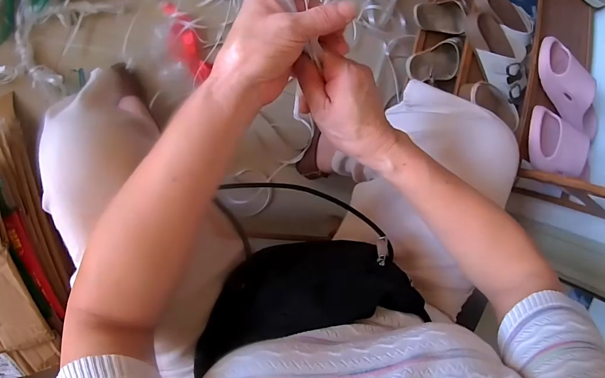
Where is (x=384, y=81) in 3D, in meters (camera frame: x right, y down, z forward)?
(0.192, -0.255, 0.815)

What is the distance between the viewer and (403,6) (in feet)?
2.588

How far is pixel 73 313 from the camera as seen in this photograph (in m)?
0.211

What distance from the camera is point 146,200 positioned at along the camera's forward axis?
9.02 inches

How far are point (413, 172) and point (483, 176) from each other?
0.592ft

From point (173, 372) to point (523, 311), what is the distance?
1.058ft

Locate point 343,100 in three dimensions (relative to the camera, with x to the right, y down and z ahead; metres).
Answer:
(0.032, -0.069, 0.276)

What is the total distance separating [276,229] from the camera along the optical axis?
872 mm

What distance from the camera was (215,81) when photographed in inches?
9.16

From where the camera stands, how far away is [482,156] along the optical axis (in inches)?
16.03

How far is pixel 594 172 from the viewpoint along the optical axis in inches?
21.31

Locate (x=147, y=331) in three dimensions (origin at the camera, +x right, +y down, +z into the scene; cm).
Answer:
(-11.7, 10.7, 24.2)

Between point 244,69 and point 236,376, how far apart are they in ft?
0.669

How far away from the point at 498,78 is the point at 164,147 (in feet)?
2.180

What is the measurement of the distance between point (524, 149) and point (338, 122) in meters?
0.372

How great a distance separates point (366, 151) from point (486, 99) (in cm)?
46.6

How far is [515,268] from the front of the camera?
0.277 meters

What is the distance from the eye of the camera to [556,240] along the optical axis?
59.0 cm
